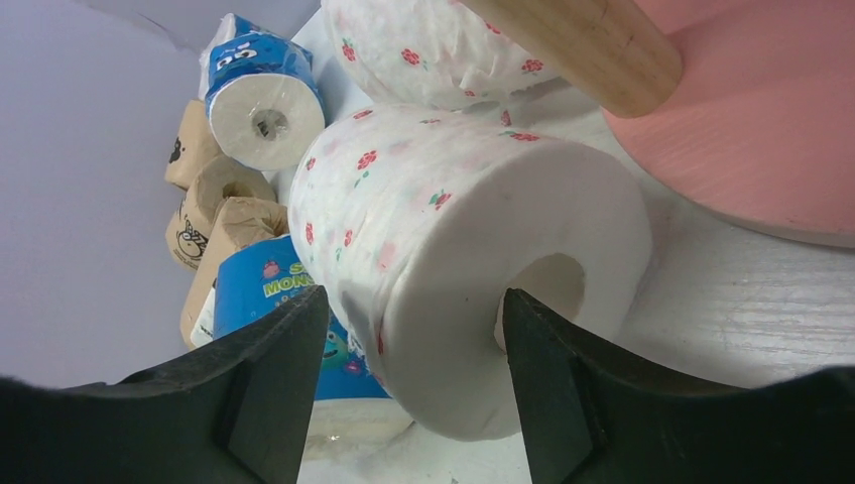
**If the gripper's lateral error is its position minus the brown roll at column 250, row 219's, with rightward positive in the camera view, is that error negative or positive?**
positive

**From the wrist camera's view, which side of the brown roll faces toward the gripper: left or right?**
right

